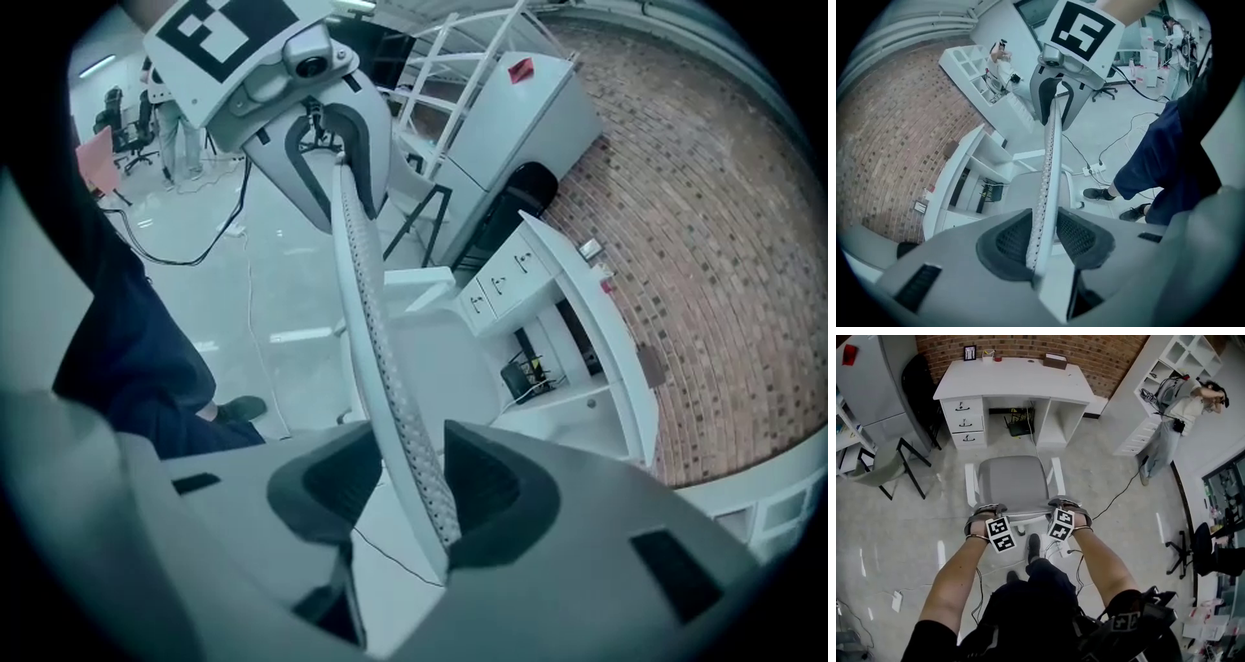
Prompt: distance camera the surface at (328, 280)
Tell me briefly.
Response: About 41.1 inches from the camera.

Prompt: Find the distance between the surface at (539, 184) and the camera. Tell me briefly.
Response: 34.0 inches from the camera.

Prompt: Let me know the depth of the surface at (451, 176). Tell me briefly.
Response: I'd say 42.2 inches.

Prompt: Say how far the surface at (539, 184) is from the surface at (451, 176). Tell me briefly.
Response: About 21.7 inches apart.

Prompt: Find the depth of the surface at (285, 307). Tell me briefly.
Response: Close to 34.5 inches.

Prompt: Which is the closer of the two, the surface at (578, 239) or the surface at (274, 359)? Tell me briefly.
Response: The surface at (274, 359) is nearer the lens.

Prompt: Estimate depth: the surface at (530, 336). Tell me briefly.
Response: It's about 51.8 inches away.

